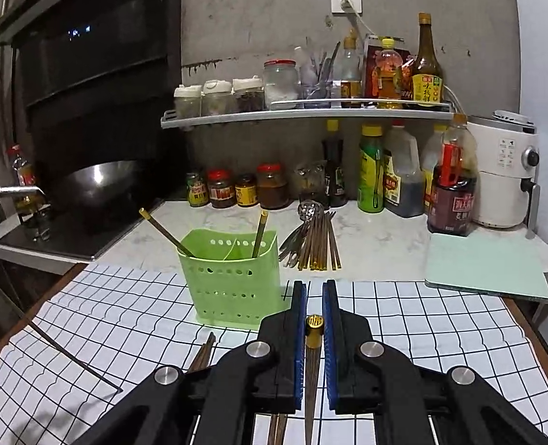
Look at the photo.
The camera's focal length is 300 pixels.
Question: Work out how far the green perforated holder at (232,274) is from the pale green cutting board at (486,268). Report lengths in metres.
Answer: 0.483 m.

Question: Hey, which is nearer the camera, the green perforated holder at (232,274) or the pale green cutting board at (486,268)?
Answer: The green perforated holder.

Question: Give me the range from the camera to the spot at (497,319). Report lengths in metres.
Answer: 0.358 m.

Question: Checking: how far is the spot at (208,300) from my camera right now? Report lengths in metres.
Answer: 0.429 m.

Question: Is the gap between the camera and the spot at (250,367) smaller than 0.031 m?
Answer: No.

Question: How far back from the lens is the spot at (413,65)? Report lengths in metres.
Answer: 0.618 m.

